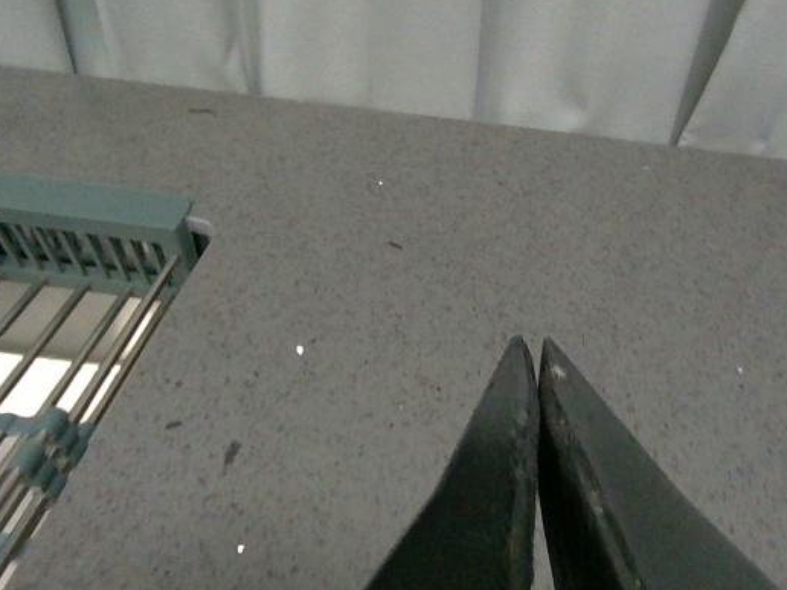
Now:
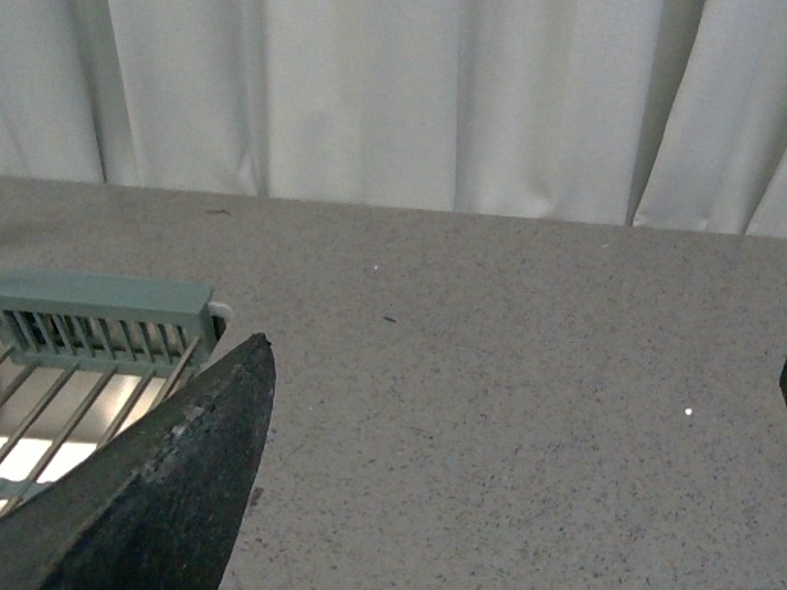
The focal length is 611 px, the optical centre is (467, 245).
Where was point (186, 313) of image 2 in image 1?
[162, 228]
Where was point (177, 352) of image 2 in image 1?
[154, 270]
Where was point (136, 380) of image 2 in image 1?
[111, 298]
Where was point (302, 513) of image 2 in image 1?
[285, 474]
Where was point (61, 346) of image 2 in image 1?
[25, 259]
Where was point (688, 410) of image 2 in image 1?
[739, 368]
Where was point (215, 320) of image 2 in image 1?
[196, 237]
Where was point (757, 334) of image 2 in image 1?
out of view
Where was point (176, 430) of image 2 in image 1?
on the gripper
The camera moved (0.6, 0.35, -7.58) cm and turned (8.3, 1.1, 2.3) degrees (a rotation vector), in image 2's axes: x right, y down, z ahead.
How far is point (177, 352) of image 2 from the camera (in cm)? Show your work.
Same point in image 1: (154, 270)
Lens distortion: small
With the camera's turn undone = (154, 270) rotated by (-8.3, -1.1, -2.3) degrees = (136, 374)
Parallax in x = 136 - 177 = -41 px
Pixels from centre = 136 - 467 = -331 px
Depth = (focal length × move right - pixels from centre × move ahead) / parallax = (611 × 0.6 - (-331) × (-7.58)) / (-41) = (366.6 - 2508.98) / (-41) = -2142.38 / (-41) = 52.3 cm
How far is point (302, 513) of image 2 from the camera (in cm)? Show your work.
Same point in image 1: (285, 474)
Lens distortion: small
With the camera's turn undone = (285, 474) rotated by (-8.3, -1.1, -2.3) degrees = (271, 592)
Parallax in y = 592 - 513 = 79 px
Pixels from centre = 592 - 245 = 347 px
Depth = (focal length × move down - pixels from centre × move ahead) / parallax = (611 × 0.35 - 347 × (-7.58)) / 79 = (213.85 - (-2630.26)) / 79 = 2844.11 / 79 = 36.0 cm
